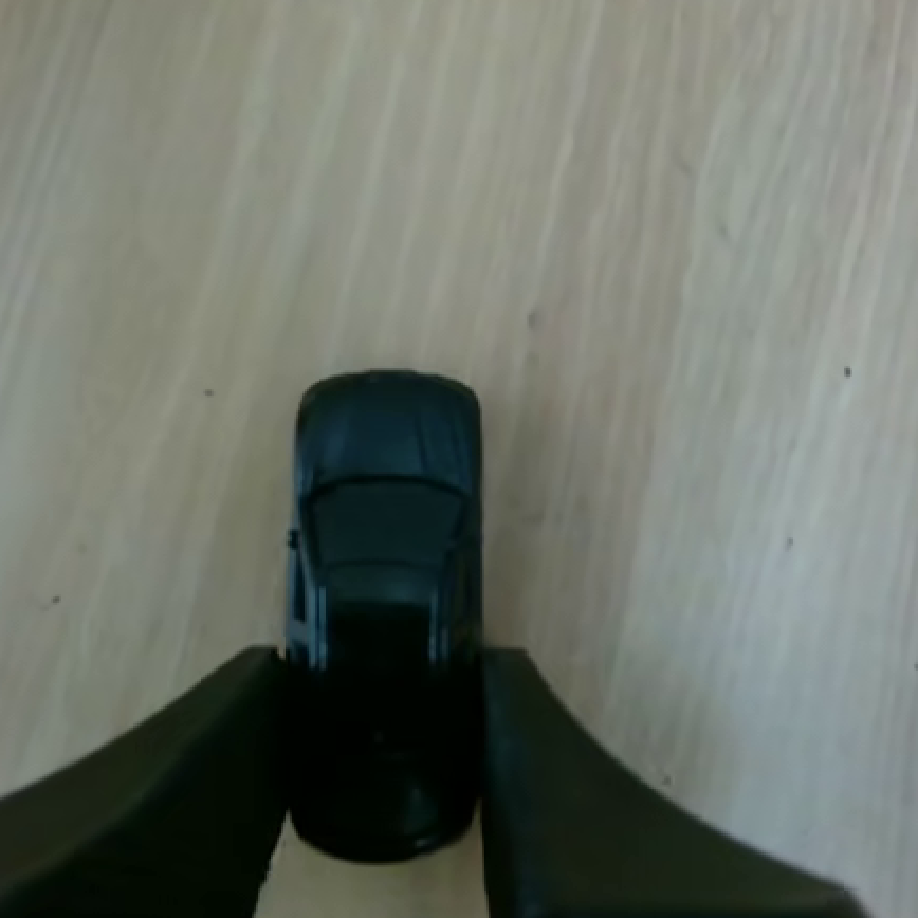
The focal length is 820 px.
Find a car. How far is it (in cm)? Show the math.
Location: (383, 536)
Endpoints: (383, 371), (383, 859)
Size in the image = 859 - 371 = 488 px
Actual size: about 6.6 cm
Depth = focal length * actual size / size in the image = 820 * 6.6 / 488 = 11.1 cm
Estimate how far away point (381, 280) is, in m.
0.134
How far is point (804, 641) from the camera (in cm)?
12.9
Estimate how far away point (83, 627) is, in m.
0.127
